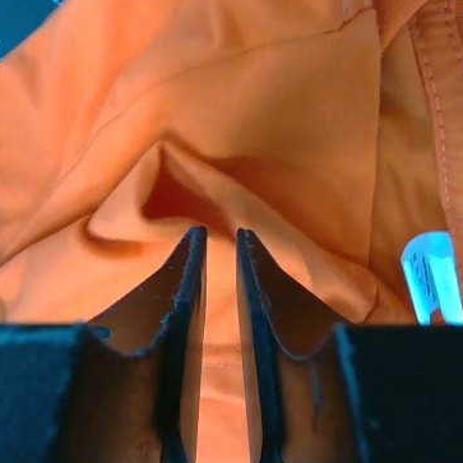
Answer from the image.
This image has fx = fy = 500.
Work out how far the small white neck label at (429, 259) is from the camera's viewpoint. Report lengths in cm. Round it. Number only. 14
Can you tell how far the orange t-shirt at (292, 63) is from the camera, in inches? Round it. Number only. 5
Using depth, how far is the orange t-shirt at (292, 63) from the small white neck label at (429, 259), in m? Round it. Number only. 0.07
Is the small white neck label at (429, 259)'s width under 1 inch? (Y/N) Y
